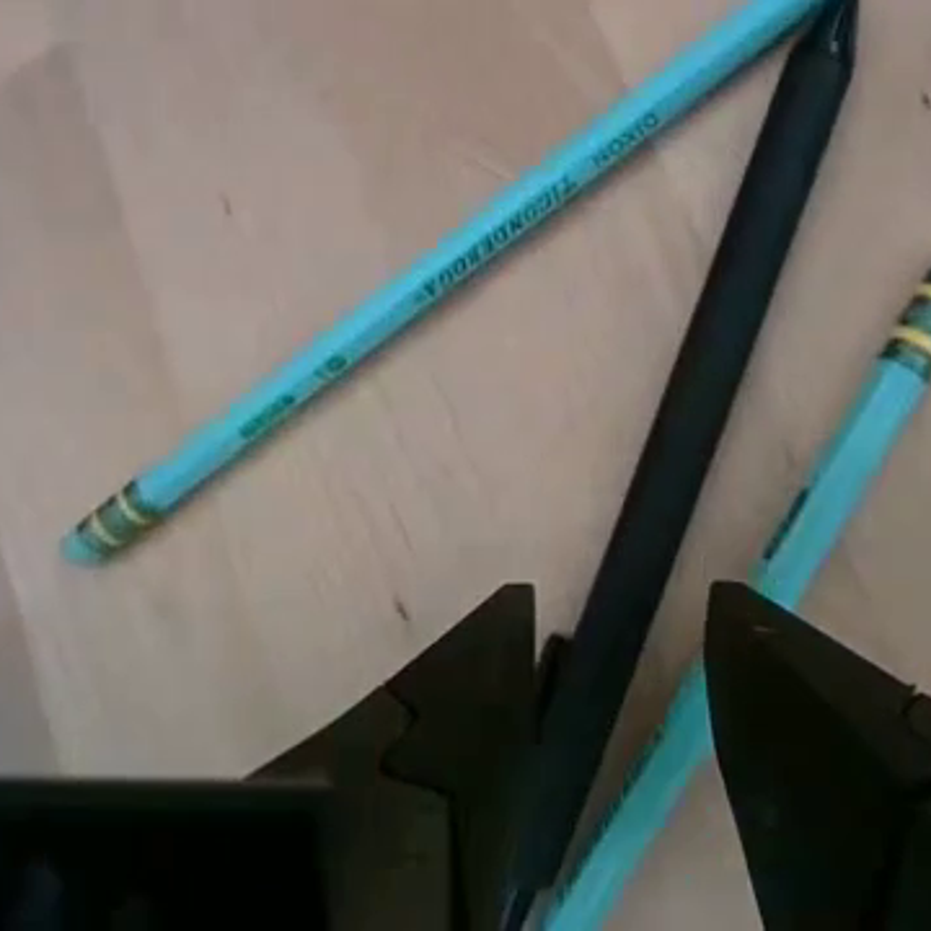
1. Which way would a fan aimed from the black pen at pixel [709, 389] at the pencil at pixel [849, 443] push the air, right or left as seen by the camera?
right
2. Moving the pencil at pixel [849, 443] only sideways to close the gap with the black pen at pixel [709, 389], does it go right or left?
left
